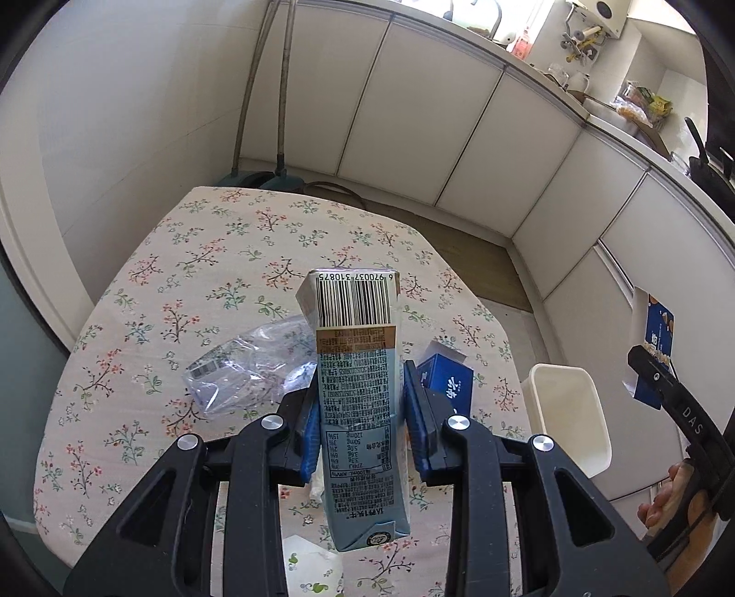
- what depth is the counter @ (138, 294) at
(Unit: centimetres) Write numbers in words.
- twenty-eight centimetres
- The white bin @ (570, 413) or the surface at (456, 469), which one's closer?
- the surface at (456, 469)
- Depth estimate for the small blue box @ (448, 379), please. (Unit: centimetres) Write numbers in words.
- thirty centimetres
- What is the direct line distance between the pale blue drink carton @ (356, 368) and the white bin @ (570, 413) (centimetres)? Write numbers in words.
- sixty-three centimetres
- From the camera, how far is the pale blue drink carton @ (356, 368) (centimetres)? Write numbers in words.
- nine centimetres
- What's the depth of the surface at (498, 118) in this frame (centimetres)? Write numbers in words.
- seventy-seven centimetres
- Let me know the depth of the surface at (390, 193). (Unit: centimetres) Write numbers in words.
- one hundred six centimetres
